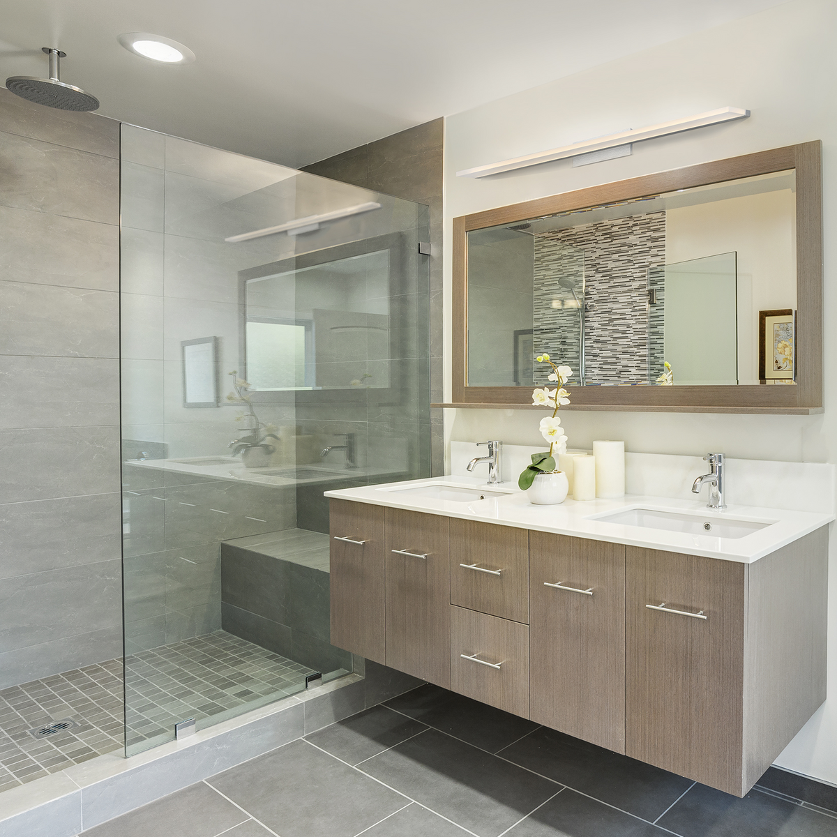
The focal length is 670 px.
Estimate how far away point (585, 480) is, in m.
2.139
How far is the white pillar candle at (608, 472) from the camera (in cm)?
216.6
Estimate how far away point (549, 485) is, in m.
2.059
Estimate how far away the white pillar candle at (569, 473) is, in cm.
223.6
